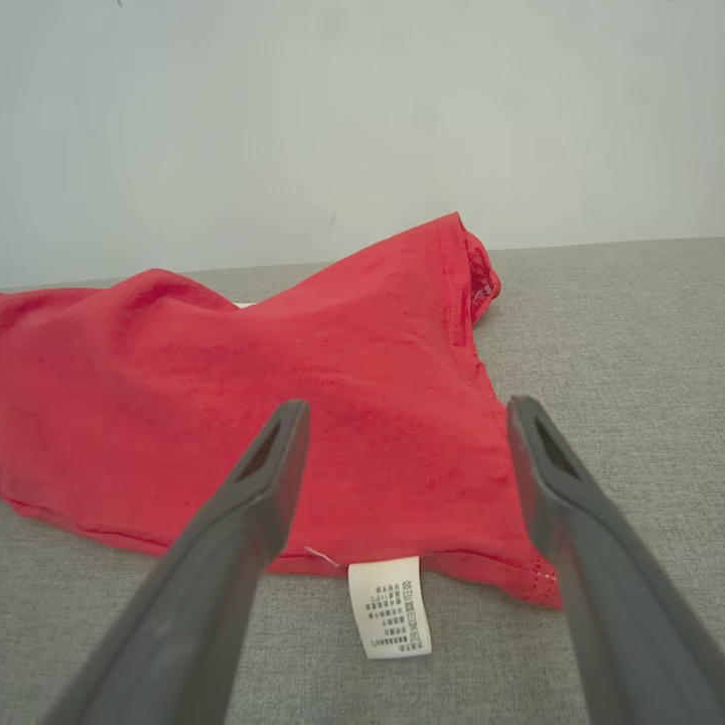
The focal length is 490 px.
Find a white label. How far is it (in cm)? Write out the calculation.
Location: (382, 580)
Endpoints: (355, 614), (422, 604)
Size in pixels = √((422 - 355)² + (614 - 604)²) = 68 px
Actual size ≈ 2.4 cm
Distance = focal length × actual size / size in pixels = 490 × 2.4 / 68 = 17.3 cm
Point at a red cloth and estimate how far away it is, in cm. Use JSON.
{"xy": [96, 396], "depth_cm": 22.9}
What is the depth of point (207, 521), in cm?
7.6
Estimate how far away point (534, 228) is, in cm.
61.9
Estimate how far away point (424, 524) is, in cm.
18.2
